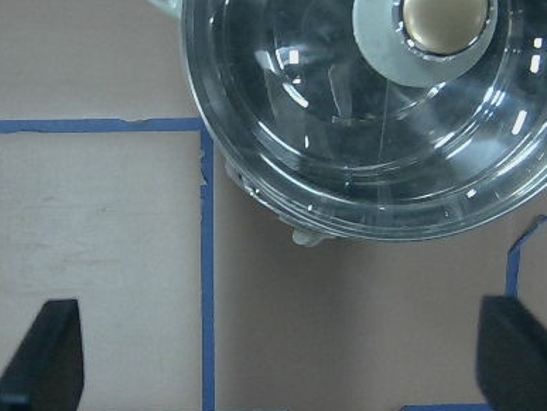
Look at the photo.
Check which of the surface at (99, 403) and the surface at (482, 129) is farther from the camera. surface at (99, 403)
Check which of the surface at (424, 194) and the surface at (334, 356) is farther from the camera. surface at (334, 356)
Check which of the surface at (482, 218) and the surface at (354, 315) is farther from the camera. surface at (354, 315)
Range to the surface at (403, 293) (cm)? Digits only. 53.2
What is the true 3D distance from the surface at (354, 315) to the surface at (403, 293) (cm)? Digits only. 4.2
How far apart, point to point, are the surface at (99, 403) and the surface at (482, 129) (cm)? Digits only. 35.7
